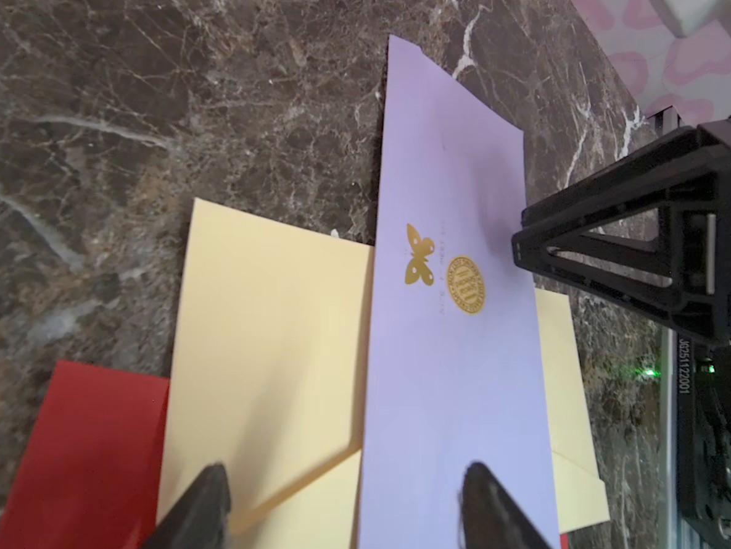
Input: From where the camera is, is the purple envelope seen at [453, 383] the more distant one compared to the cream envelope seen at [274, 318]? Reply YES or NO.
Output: YES
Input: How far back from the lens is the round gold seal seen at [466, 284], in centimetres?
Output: 20.0 cm
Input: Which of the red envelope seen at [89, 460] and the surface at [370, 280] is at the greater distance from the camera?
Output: The surface at [370, 280]
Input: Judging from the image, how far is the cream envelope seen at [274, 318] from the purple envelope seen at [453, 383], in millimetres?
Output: 84 mm
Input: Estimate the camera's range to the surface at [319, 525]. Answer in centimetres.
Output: 13.2 cm
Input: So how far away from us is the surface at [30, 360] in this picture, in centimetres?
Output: 9.9 cm
